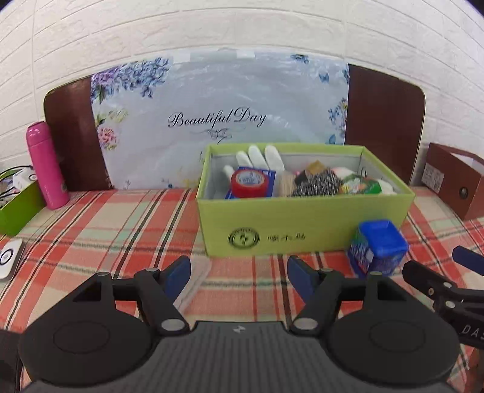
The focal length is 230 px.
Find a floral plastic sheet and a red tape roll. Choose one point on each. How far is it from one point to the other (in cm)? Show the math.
Floral plastic sheet: pixel (158, 111), depth ≈ 36.0 cm
Red tape roll: pixel (247, 183), depth ≈ 27.6 cm
Difference across the image ≈ 20.9 cm
Depth difference = 36.0 − 27.6 = 8.4 cm
Total distance = √(difference across the image² + depth difference²) = √(20.9² + 8.4²) = 22.5 cm
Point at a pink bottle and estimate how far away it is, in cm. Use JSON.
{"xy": [49, 168], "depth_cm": 35.1}
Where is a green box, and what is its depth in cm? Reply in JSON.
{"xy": [257, 225], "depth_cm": 24.7}
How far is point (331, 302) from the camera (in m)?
0.071
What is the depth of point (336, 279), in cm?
8.8
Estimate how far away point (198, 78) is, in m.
0.333
